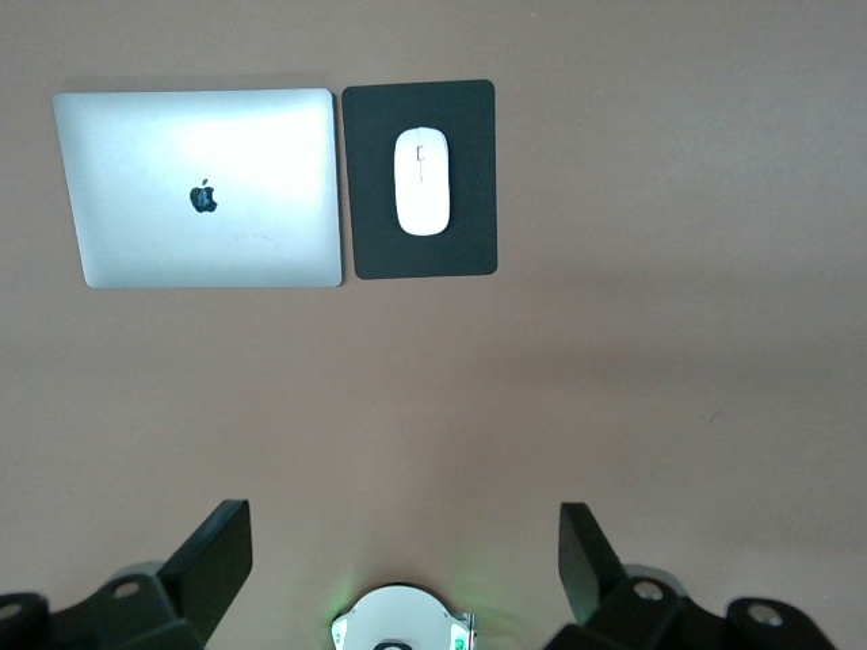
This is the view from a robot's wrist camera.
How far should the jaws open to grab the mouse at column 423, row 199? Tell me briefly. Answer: roughly 0.058 metres
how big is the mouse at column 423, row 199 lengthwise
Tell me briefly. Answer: Roughly 0.111 metres.
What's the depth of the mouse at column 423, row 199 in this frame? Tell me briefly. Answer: Around 0.563 metres.
